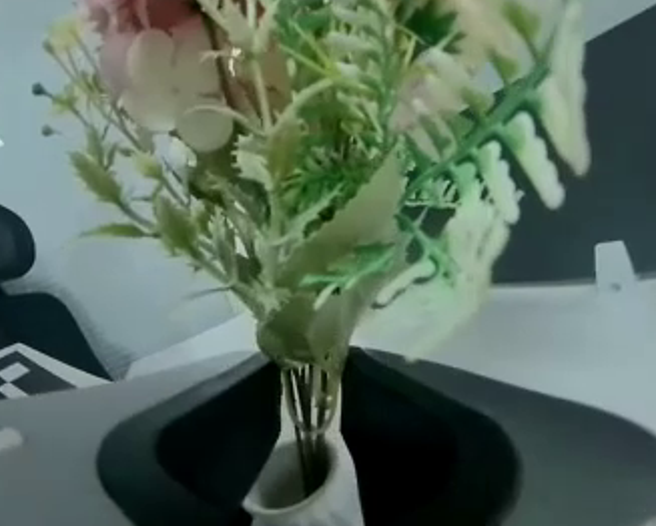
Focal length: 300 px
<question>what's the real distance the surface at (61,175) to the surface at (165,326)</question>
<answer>57.1 cm or so.</answer>
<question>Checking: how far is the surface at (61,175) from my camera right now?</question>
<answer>I'd say 71.9 cm.</answer>
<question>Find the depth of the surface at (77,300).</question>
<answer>The surface at (77,300) sits about 75.9 cm away.</answer>
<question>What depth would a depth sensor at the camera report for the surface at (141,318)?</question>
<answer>Roughly 84.9 cm.</answer>
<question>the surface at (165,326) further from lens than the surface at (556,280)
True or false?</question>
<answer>true</answer>
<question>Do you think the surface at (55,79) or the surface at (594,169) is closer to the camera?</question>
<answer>The surface at (594,169) is closer to the camera.</answer>
